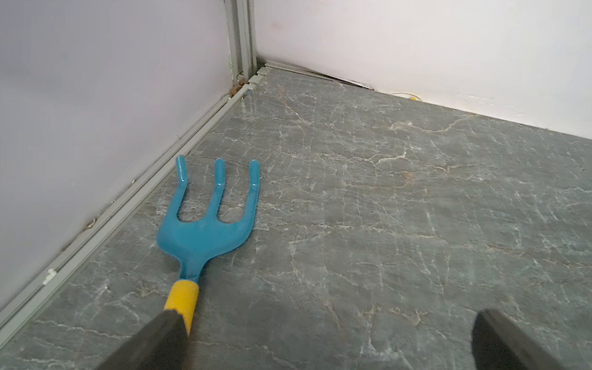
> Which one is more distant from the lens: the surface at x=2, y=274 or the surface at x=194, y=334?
The surface at x=2, y=274
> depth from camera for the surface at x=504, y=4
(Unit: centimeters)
33.1 centimetres
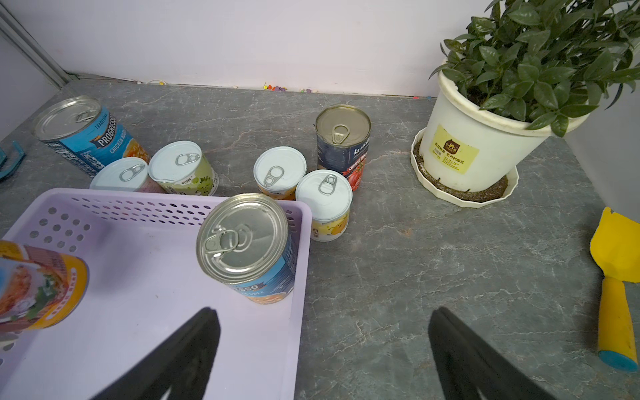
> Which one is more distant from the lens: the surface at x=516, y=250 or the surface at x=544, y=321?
The surface at x=516, y=250
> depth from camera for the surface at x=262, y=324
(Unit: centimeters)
26.9 centimetres
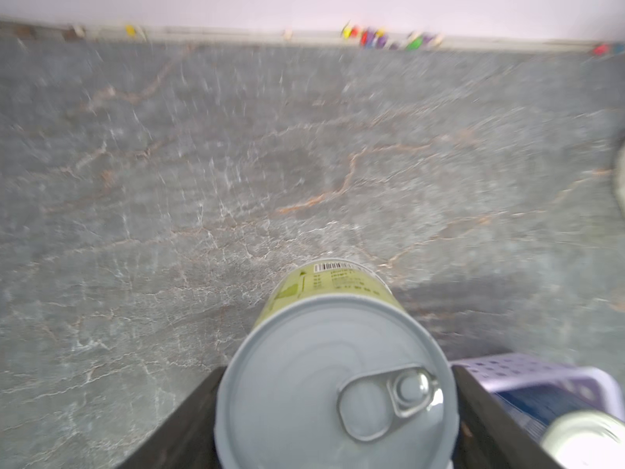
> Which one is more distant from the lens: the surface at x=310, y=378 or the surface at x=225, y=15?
The surface at x=225, y=15
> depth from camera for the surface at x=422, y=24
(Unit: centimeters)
31.9 centimetres
